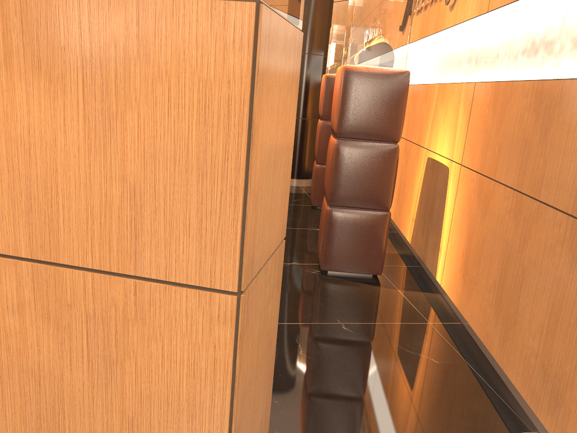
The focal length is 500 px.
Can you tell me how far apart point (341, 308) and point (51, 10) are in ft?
8.45

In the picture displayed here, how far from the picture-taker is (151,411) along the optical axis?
1039 millimetres

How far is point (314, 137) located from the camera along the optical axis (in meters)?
6.90

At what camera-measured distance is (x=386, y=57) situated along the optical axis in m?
3.34

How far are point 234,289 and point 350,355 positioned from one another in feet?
5.96

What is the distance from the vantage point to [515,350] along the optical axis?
2.28 meters

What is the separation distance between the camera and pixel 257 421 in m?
1.27

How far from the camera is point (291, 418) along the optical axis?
2067mm

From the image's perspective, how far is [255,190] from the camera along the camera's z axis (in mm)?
934

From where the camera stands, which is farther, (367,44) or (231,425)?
(367,44)

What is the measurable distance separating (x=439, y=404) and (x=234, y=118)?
1883 mm

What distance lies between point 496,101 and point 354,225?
4.24 feet

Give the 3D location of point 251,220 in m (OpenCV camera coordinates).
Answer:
(-0.07, 0.01, 0.93)

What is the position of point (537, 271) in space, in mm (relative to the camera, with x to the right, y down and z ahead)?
(1066, 235, 2137)

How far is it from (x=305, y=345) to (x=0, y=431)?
171 centimetres

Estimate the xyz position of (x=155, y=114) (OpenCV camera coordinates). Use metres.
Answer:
(-0.24, -0.18, 0.89)

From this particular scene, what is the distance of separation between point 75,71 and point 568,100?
6.20ft

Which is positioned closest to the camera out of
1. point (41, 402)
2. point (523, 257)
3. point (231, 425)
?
point (231, 425)

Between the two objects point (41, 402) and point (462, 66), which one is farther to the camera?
point (462, 66)

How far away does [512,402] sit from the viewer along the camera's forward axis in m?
2.31

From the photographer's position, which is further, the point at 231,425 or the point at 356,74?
the point at 356,74

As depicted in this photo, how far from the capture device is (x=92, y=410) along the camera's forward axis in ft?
3.51

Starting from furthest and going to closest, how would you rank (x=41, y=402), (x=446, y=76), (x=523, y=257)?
1. (x=446, y=76)
2. (x=523, y=257)
3. (x=41, y=402)
